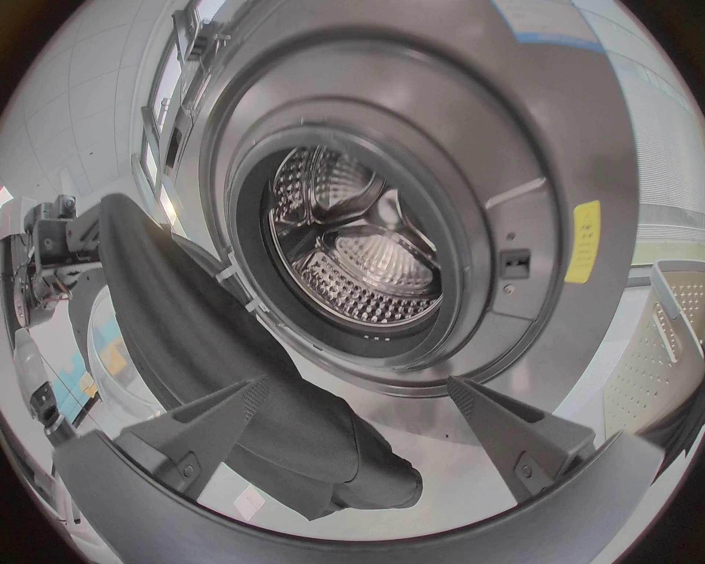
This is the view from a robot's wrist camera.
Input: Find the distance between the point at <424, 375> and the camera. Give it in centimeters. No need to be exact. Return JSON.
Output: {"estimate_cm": 23}
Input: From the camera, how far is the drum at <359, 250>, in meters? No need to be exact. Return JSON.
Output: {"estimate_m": 0.54}
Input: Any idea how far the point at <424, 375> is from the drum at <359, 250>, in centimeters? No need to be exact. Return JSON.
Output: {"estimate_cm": 39}
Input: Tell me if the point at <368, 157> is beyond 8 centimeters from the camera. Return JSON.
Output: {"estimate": true}
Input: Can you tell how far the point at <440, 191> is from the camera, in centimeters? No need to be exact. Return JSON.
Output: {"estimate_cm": 11}
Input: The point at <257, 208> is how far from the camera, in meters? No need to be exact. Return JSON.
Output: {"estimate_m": 0.26}
